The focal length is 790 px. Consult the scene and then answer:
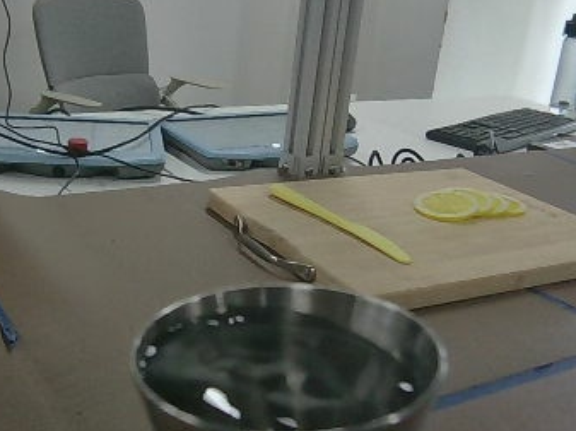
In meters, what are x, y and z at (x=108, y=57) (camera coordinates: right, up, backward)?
(-0.539, 0.476, -2.348)

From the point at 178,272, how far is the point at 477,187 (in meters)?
0.38

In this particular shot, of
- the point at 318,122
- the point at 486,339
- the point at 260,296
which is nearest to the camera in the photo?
the point at 260,296

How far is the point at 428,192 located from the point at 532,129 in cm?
92.3

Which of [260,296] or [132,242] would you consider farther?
[132,242]

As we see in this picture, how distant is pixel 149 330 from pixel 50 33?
2099mm

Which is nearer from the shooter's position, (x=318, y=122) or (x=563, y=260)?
(x=563, y=260)

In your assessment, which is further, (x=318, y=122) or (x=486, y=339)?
(x=318, y=122)

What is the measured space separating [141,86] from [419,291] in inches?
76.85

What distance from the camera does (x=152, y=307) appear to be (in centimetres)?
54.5

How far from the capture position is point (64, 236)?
639mm

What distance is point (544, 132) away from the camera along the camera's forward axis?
5.367ft

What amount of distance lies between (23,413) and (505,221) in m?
0.49

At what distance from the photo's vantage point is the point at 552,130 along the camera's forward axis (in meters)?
1.68

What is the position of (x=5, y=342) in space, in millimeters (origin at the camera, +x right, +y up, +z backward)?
(-172, -78, -476)

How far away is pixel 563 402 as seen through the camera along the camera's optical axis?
0.50 metres

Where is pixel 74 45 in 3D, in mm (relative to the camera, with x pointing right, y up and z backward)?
(-612, 489, -2235)

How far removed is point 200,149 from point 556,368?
0.76m

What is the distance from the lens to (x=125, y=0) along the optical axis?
234.4cm

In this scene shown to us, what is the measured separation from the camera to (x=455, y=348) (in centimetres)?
54.8

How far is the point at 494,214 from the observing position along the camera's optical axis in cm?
75.9

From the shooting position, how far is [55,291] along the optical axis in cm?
54.7

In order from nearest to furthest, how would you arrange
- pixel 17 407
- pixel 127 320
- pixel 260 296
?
1. pixel 260 296
2. pixel 17 407
3. pixel 127 320
